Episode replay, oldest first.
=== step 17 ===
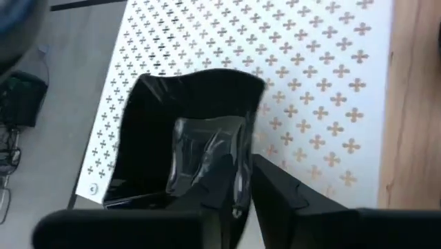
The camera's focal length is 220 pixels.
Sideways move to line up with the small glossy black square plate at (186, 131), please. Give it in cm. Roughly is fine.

3 cm left

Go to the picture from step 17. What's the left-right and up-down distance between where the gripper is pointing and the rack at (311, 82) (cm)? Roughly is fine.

4 cm right; 4 cm up

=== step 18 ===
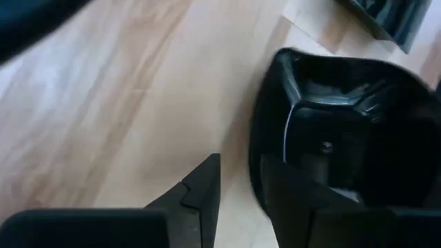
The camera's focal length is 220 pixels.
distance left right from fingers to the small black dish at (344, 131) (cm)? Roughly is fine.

6 cm right

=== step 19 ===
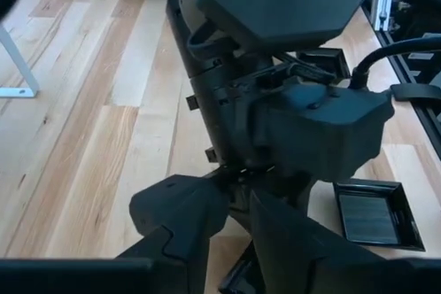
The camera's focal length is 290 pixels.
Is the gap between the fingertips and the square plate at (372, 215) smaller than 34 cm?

Yes

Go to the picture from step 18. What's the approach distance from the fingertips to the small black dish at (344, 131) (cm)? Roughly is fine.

2 cm

